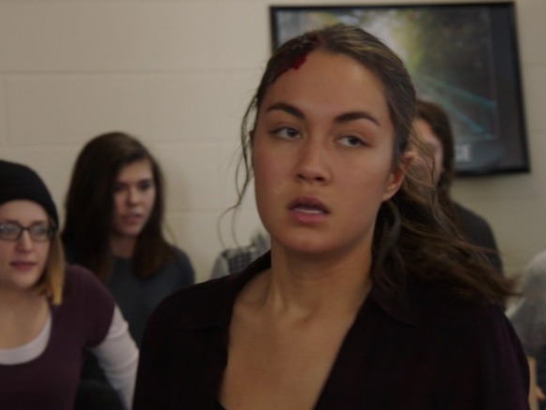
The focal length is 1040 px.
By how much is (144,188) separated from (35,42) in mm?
606

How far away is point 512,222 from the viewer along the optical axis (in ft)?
11.9

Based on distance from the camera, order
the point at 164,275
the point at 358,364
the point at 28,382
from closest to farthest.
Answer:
the point at 358,364
the point at 28,382
the point at 164,275

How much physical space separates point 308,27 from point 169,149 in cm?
61

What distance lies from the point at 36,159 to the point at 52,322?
826 mm

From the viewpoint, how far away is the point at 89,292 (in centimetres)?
274

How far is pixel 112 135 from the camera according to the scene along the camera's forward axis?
10.3 feet

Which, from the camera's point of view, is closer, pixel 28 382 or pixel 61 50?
pixel 28 382

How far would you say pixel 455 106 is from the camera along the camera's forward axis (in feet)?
11.8

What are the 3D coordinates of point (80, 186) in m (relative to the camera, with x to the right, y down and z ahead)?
(-0.59, -0.06, 3.16)

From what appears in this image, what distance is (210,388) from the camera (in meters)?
1.30

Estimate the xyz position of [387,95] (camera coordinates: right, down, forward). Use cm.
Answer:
(14, -13, 129)

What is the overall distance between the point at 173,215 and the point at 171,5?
27.2 inches

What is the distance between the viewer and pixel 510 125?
11.8 ft

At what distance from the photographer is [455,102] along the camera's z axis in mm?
3586

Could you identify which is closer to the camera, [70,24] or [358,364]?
[358,364]

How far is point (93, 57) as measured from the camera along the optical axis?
3.35 meters

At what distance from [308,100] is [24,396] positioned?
1542mm

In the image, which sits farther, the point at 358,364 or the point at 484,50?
the point at 484,50

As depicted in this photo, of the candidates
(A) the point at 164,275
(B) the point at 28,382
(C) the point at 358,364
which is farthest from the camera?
(A) the point at 164,275

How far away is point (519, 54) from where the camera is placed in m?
3.61

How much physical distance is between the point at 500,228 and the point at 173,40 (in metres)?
1.30

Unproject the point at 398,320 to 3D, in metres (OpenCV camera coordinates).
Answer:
(0.15, 0.14, 1.24)
